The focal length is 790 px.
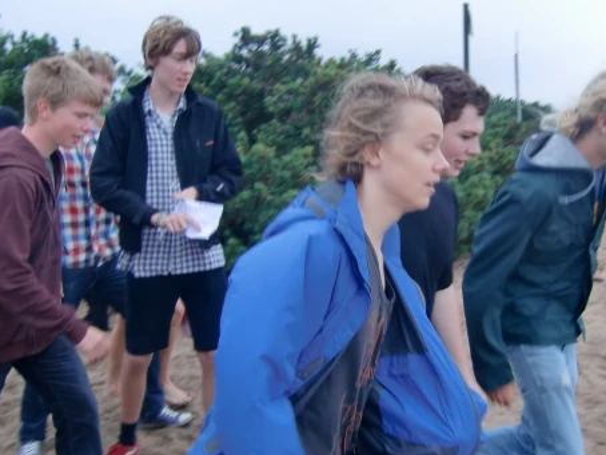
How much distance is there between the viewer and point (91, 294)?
4.91 metres

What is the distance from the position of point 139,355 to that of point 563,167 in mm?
2223

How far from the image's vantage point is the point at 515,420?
15.2 feet

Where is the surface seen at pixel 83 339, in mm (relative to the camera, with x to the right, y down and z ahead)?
(-803, 413, 2988)

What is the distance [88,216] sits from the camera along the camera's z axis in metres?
4.37

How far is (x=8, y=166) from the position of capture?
293 cm

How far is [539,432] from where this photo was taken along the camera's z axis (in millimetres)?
2888

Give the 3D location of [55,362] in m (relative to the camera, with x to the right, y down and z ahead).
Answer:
(-0.96, 0.53, 3.18)

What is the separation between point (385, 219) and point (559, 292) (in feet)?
4.08

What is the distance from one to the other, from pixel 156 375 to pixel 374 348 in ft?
10.3

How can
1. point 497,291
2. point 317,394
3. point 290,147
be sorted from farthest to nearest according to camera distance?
point 290,147 → point 497,291 → point 317,394

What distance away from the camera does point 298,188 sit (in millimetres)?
7186

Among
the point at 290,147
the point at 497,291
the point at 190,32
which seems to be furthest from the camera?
the point at 290,147

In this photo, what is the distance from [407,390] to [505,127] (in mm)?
10844

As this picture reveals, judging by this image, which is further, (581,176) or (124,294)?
(124,294)

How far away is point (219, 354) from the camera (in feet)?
5.24

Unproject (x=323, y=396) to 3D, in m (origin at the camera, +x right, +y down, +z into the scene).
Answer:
(0.05, 0.37, 1.73)

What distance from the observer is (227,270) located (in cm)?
743

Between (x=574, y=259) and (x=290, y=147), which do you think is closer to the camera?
(x=574, y=259)

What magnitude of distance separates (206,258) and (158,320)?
1.24 ft

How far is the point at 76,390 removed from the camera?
322 cm

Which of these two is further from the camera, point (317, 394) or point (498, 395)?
point (498, 395)

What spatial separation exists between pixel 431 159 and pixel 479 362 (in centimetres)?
114
